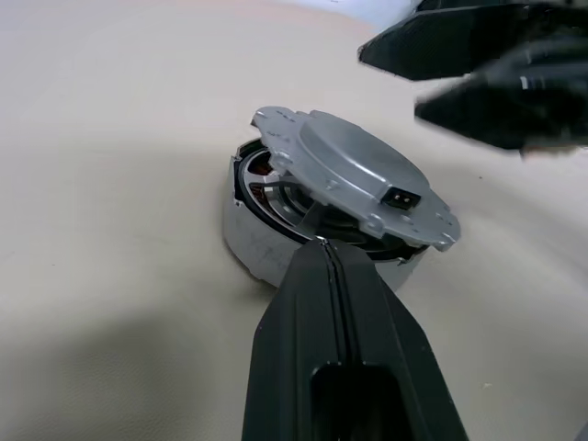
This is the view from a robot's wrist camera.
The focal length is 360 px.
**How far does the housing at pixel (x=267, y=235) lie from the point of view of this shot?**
Roughly 127 mm.

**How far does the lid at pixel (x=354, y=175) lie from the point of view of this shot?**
Roughly 124 mm.

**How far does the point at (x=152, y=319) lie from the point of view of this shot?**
Roughly 125 mm.

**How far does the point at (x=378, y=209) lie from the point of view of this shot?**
Roughly 120 mm.

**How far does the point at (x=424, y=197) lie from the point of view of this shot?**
Roughly 136 mm.

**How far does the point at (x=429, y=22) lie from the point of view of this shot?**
Roughly 151 mm.

